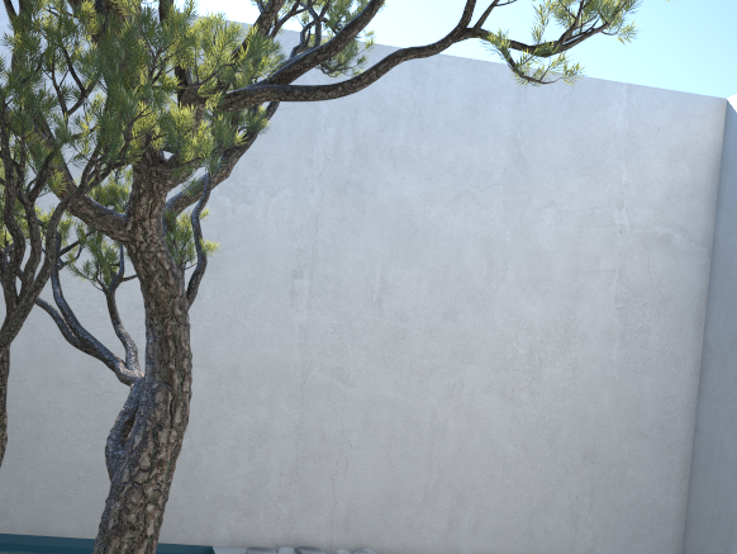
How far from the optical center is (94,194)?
3647 mm

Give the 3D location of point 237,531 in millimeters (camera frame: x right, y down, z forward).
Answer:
(-696, 1348, 5845)

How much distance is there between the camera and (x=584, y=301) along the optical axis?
20.8 ft

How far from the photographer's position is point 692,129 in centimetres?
653

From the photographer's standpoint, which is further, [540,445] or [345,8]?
[540,445]

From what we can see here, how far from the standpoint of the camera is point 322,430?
19.6ft

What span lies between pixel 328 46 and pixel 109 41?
0.46 meters

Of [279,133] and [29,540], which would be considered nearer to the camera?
[29,540]

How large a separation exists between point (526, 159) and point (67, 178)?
3.80 metres

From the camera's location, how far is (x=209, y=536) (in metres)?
5.81

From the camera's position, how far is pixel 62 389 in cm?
571

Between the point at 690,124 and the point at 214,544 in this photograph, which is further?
the point at 690,124

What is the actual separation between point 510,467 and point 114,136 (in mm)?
4396

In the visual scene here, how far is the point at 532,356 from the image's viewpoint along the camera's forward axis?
20.5 feet

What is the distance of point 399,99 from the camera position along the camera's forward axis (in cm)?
617

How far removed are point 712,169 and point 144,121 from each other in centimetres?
499

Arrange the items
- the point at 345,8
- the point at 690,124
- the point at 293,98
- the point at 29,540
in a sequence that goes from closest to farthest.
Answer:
the point at 293,98 < the point at 345,8 < the point at 29,540 < the point at 690,124

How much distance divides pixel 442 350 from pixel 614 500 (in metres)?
1.33

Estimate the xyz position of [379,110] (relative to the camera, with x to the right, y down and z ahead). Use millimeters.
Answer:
(58, -887, 6147)

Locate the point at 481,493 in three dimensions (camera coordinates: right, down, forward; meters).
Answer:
(0.63, 1.20, 6.14)

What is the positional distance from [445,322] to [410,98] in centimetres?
123

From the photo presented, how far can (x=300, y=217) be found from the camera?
602 cm

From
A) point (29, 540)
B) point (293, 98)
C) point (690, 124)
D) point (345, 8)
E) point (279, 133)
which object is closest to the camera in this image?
point (293, 98)
